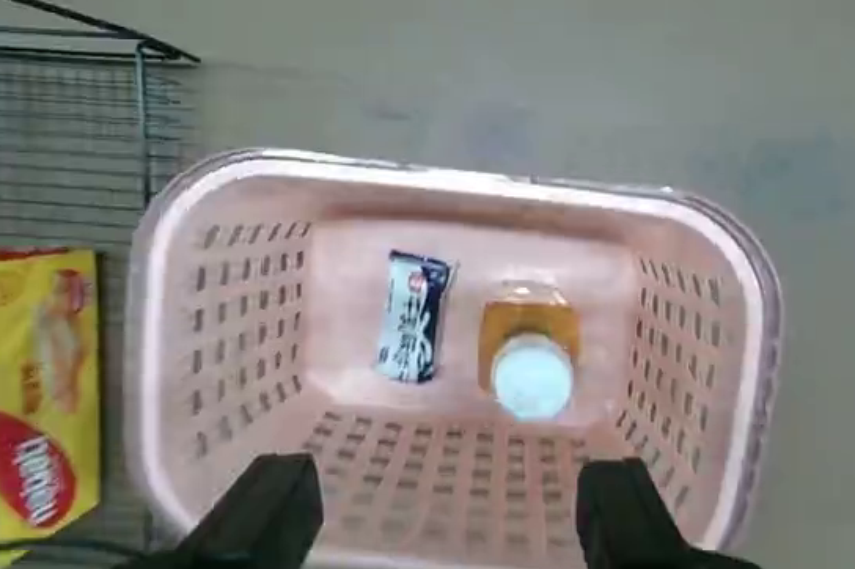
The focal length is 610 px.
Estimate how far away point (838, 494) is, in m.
0.456
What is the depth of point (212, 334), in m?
0.324
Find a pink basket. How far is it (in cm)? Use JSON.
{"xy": [458, 189], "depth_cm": 27.5}
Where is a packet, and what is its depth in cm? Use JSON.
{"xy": [410, 318], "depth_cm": 42.5}
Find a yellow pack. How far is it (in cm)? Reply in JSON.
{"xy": [40, 392], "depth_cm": 40.5}
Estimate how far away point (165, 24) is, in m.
0.431
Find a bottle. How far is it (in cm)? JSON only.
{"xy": [533, 352], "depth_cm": 28.6}
